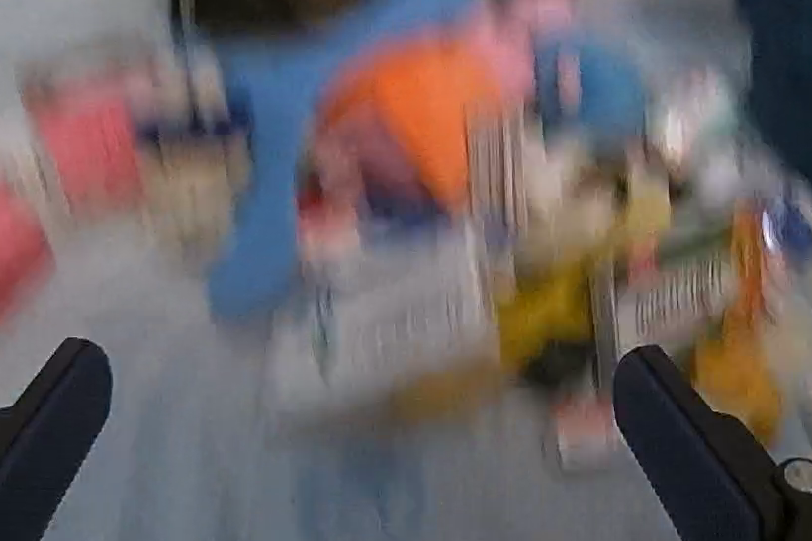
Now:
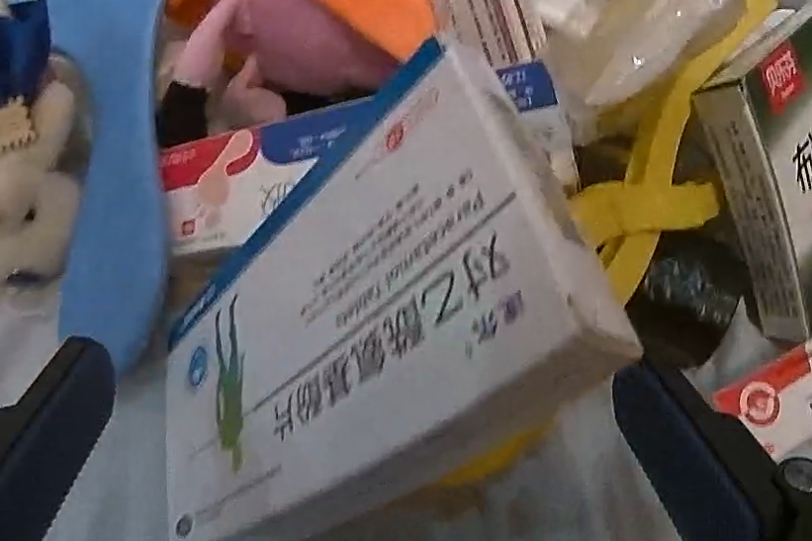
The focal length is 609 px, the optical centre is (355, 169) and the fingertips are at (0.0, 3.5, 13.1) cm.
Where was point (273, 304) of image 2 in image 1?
[353, 310]
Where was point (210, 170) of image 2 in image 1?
[326, 225]
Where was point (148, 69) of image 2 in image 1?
[299, 148]
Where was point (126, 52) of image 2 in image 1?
[285, 130]
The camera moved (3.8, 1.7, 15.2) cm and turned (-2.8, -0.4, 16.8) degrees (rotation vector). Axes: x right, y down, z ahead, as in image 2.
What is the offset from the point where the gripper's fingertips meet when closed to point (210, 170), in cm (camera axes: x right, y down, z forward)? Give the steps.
In image 1: (326, 225)
Lens distortion: small
With the camera's turn undone = (326, 225) rotated by (2.8, 0.4, -16.8) degrees = (343, 201)
Shift in x = 343 - 210 = 133 px
Pixels from centre = 343 - 355 = -12 px
Depth = (focal length * move right - pixels from centre * move ahead) / shift = (609 * 3.8 - (-12) * 15.2) / 133 = (2314.2 - (-182.4)) / 133 = 2496.6 / 133 = 18.8 cm
Right of the camera ~ -4.6 cm
Down from the camera ~ 0.0 cm
From the fingertips = (right, down, depth) - fingertips = (-4.6, 0.0, 18.8) - (0.0, 3.5, 13.1) = (-4.6, -3.5, 5.7) cm
If I closed now, would that point be between the fingertips? no
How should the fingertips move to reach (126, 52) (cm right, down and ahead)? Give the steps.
In image 1: (285, 130)
Lens distortion: too large to triangulate
Estimated depth ~ 21.2 cm
Right of the camera ~ -8.5 cm
Down from the camera ~ -4.3 cm
From the fingertips = (right, down, depth) - fingertips = (-8.5, -4.3, 21.2) - (0.0, 3.5, 13.1) = (-8.5, -7.8, 8.1) cm
If I closed now, would that point be between the fingertips? no
